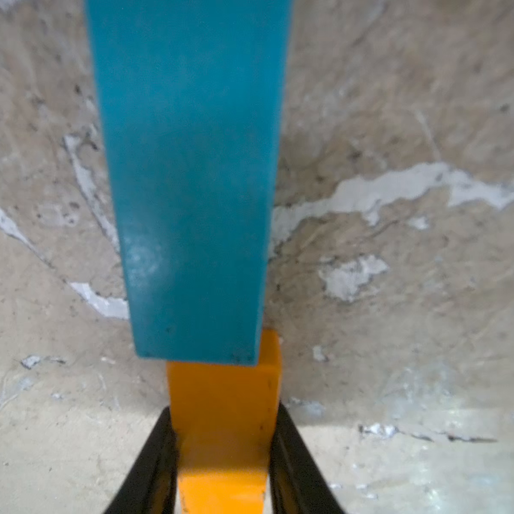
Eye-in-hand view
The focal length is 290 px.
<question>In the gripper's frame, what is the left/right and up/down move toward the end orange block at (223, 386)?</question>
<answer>Needs 0.0 cm to the right and 2.8 cm up to point at the end orange block.</answer>
